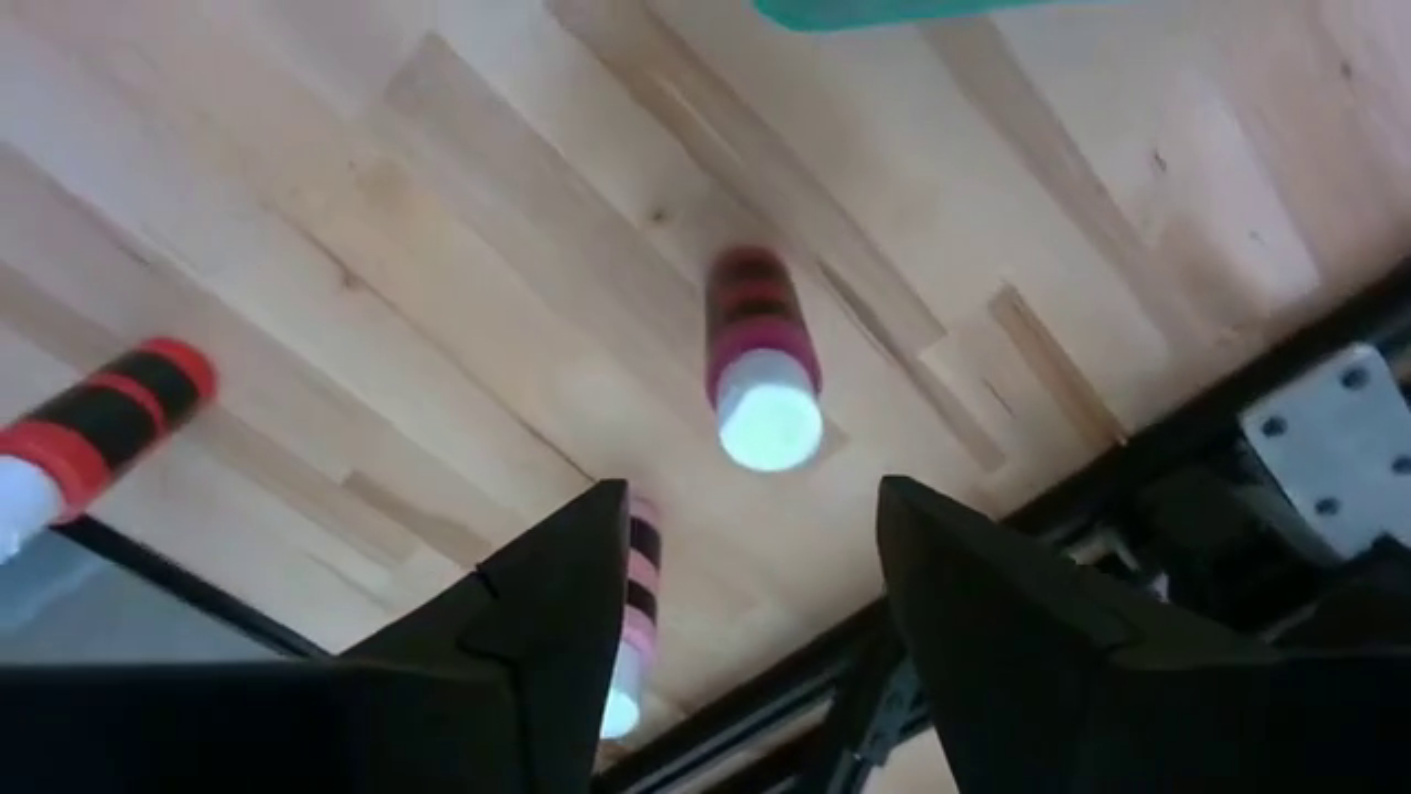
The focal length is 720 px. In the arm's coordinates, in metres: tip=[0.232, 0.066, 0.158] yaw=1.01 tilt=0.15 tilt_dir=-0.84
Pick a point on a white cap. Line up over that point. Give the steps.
White cap: at (766, 400)
Going straight down, the gripper lands at: (752, 216)
Offset right in the picture ≈ 0.002 m
Offset up in the picture ≈ -0.020 m
Picture right, in the arm's axes = (cos(yaw), sin(yaw)) = (cos(1.01), sin(1.01)) = (0.532, 0.847)
Picture up, in the arm's axes = (-sin(yaw), cos(yaw)) = (-0.847, 0.532)
Move = offset right × picture right + offset up × picture up = 0.002 × (0.532, 0.847) + (-0.020) × (-0.847, 0.532) = (0.018, -0.009) m
New position = tip + move = (0.232, 0.066) + (0.018, -0.009) = (0.250, 0.057) m
Distance to move = √(0.018² + (-0.009)²) = 0.02012 m
Already lined up (within 0.02 m)? 0.02012 ≥ 0.02, so no
